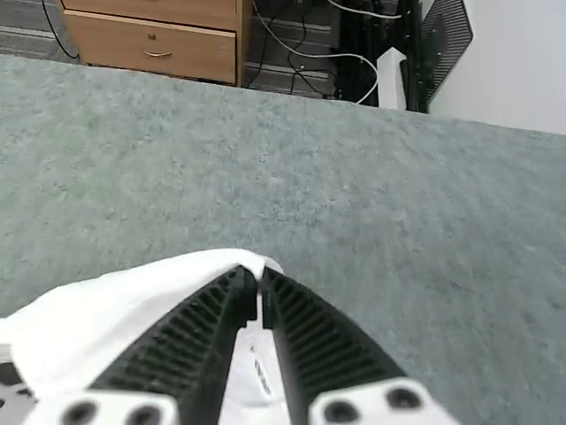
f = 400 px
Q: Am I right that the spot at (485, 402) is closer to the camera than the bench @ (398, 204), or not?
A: yes
